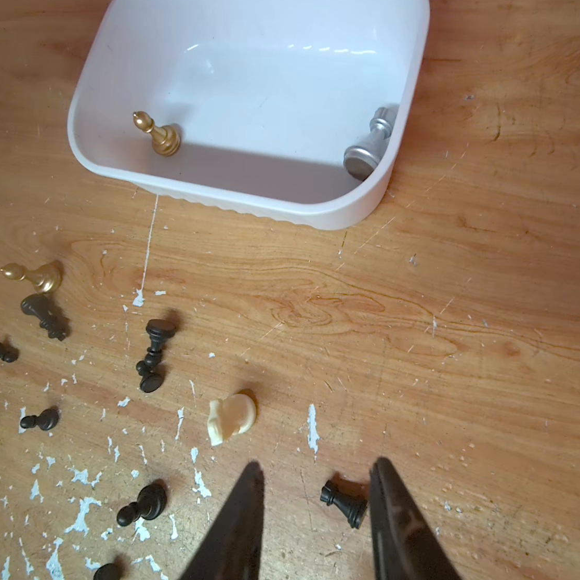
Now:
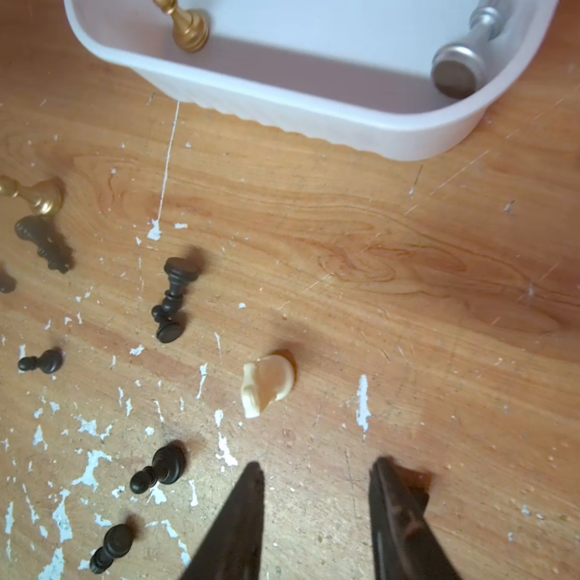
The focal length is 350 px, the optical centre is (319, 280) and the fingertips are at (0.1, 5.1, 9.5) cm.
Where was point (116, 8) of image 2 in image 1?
[107, 129]
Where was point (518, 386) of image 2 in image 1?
[432, 401]
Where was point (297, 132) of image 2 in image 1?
[249, 213]
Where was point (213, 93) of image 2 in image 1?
[183, 193]
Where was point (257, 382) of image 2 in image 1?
[220, 414]
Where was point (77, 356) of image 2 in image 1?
[72, 412]
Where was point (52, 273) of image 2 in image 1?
[51, 341]
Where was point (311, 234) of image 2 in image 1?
[264, 291]
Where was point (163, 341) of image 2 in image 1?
[146, 391]
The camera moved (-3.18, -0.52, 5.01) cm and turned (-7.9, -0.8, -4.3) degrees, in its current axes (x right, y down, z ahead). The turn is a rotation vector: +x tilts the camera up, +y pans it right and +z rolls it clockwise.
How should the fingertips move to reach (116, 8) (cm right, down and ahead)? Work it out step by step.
In image 1: (107, 129)
Lens distortion: small, but non-square pixels can throw off triangulation
Depth by eye ≈ 21.4 cm
Right of the camera ≈ -12.4 cm
Down from the camera ≈ -15.5 cm
From the fingertips = (right, down, depth) - fingertips = (-12.4, -15.5, 21.4) - (0.1, 5.1, 9.5) = (-12.5, -20.6, 11.9) cm
Between the fingers? no
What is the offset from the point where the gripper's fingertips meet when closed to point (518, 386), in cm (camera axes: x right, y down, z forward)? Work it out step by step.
In image 1: (432, 401)
Lens distortion: small
Without the rotation = (432, 401) rotated by (7.9, 0.8, 4.3) degrees = (426, 357)
Parallax in x = 426 - 518 = -92 px
Pixels from centre = 426 - 319 = 107 px
Depth = (focal length * move right - pixels from centre * move ahead) / parallax = (350 * (-3.18) - 107 * 5.01) / (-92) = (-1113 - 536.07) / (-92) = -1649.07 / (-92) = 17.9 cm
Right of the camera ≈ 10.3 cm
Down from the camera ≈ 5.1 cm
From the fingertips = (right, down, depth) - fingertips = (10.3, 5.1, 17.9) - (0.1, 5.1, 9.5) = (10.2, 0.0, 8.4) cm
Between the fingers? no
